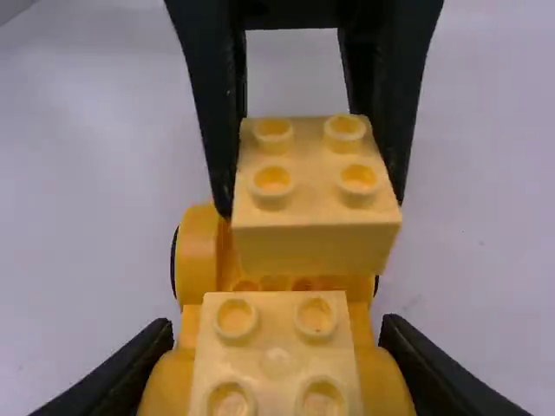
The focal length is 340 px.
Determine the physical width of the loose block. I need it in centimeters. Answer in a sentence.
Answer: Width-wise, the loose block comes in at 3.2 centimetres.
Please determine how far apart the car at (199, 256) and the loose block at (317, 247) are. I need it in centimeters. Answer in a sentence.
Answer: Between the car and the loose block, the distance is 3.6 centimetres.
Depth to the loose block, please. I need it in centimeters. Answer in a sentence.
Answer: The estimated depth of the loose block from the camera is 7.0 centimetres.
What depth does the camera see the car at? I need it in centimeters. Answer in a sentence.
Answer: From where the picture was taken, the car is about 9.1 centimetres away.
